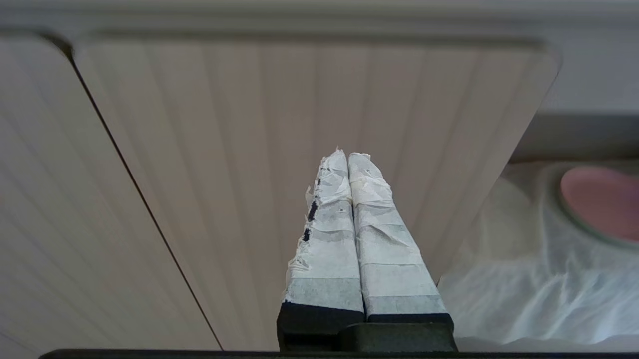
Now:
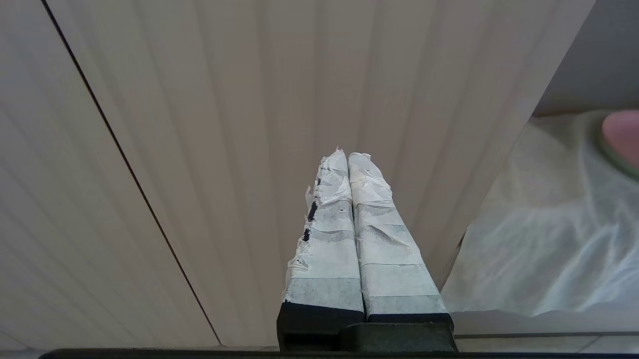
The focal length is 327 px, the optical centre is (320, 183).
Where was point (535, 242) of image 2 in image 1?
[499, 287]
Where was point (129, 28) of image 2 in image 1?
[176, 167]
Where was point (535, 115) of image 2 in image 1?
[509, 162]
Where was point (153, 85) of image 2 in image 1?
[190, 198]
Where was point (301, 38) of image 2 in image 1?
[302, 171]
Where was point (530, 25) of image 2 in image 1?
[471, 161]
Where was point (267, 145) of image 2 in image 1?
[275, 232]
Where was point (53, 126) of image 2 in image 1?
[111, 222]
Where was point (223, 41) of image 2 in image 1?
[245, 173]
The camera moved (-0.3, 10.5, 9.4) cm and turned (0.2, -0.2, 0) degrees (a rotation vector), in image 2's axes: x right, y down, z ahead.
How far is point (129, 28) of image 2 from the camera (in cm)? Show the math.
Same point in image 1: (176, 167)
Lens distortion: small
With the camera's turn undone = (176, 167) rotated by (-0.2, 0.2, 0) degrees = (177, 168)
Shift in y = 168 - 28 = 140 px
Pixels from centre = 168 - 183 = -15 px
Depth = (focal length * move down - pixels from centre * move ahead) / shift = (327 * 10.5 - (-15) * 9.4) / 140 = (3433.5 - (-141)) / 140 = 3574.5 / 140 = 25.5 cm
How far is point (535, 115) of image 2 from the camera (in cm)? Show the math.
Same point in image 1: (509, 162)
Lens distortion: small
With the camera's turn undone = (509, 162) rotated by (-0.2, 0.2, 0) degrees = (510, 163)
Shift in y = 163 - 115 = 48 px
Pixels from centre = 163 - 183 = -20 px
Depth = (focal length * move down - pixels from centre * move ahead) / shift = (327 * 10.5 - (-20) * 9.4) / 48 = (3433.5 - (-188)) / 48 = 3621.5 / 48 = 75.4 cm
